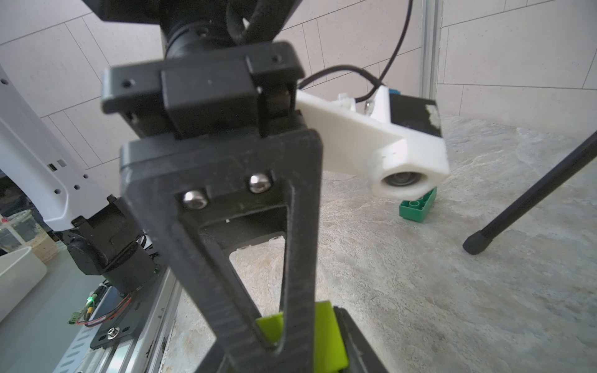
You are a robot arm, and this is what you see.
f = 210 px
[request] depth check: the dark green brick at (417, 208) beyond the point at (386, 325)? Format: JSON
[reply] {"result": true}
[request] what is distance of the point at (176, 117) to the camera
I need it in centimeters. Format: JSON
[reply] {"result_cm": 5.9}
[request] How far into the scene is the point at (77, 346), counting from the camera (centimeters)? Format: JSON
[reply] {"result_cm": 29.2}
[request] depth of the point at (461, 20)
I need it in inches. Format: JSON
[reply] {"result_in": 18.8}
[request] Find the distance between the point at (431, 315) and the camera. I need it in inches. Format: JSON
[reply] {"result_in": 8.3}
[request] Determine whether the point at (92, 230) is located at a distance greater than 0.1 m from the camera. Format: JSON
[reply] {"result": true}
